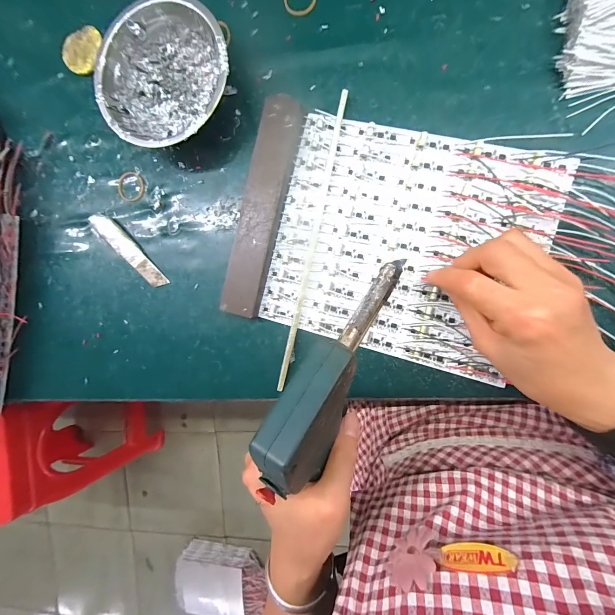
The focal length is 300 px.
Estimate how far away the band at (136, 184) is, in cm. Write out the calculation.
Endpoints: (131, 171), (131, 202)
Actual span ≈ 3.2 cm
Apparent span = 202 − 171 = 31 px
Distance from the camera = focal length × actual span / apparent span = 300 × 3.2 / 31 = 31.0 cm
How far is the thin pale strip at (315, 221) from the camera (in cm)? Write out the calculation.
Endpoints: (347, 89), (281, 391)
Actual span ≈ 28.9 cm
Apparent span = √((347 − 281)² + (391 − 89)²) = 309 px
Distance from the camera = focal length × actual span / apparent span = 300 × 28.9 / 309 = 28.1 cm
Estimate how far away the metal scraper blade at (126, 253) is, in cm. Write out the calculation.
Endpoints: (92, 215), (166, 285)
Actual span ≈ 10.6 cm
Apparent span = √((166 − 92)² + (285 − 215)²) = 102 px
Distance from the camera = focal length × actual span / apparent span = 300 × 10.6 / 102 = 31.2 cm
